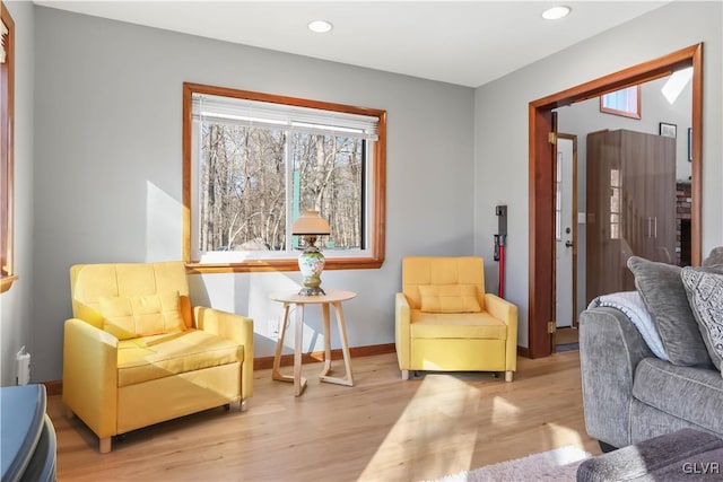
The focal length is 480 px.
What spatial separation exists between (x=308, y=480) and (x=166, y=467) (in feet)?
2.09

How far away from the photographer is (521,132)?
4.00m

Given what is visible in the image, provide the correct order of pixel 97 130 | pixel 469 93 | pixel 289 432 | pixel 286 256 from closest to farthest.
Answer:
1. pixel 289 432
2. pixel 97 130
3. pixel 286 256
4. pixel 469 93

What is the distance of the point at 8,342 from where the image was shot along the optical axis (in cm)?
238

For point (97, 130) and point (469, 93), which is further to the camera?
point (469, 93)

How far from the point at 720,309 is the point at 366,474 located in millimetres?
1521

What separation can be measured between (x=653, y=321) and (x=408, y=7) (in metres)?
2.19

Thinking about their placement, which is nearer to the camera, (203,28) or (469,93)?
(203,28)

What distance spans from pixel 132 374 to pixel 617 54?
345 centimetres

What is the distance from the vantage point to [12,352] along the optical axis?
2480 millimetres

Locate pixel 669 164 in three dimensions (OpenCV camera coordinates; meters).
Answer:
(3.30, -0.82, 5.15)

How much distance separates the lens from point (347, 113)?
3.93 meters

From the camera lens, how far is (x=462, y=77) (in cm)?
420

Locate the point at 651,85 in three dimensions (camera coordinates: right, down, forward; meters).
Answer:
(3.13, -1.68, 5.20)

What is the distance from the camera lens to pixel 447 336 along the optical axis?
3.35 metres

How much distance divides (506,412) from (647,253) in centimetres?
323

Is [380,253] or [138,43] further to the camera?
[380,253]

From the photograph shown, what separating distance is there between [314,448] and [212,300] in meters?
1.54

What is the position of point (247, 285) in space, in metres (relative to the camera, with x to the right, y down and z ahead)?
(-0.84, 0.32, 3.54)

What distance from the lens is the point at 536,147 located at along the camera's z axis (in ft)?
12.7

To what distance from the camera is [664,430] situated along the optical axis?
188 cm

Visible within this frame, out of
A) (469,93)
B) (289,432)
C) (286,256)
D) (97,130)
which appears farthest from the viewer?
(469,93)

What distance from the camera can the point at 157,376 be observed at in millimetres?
2354
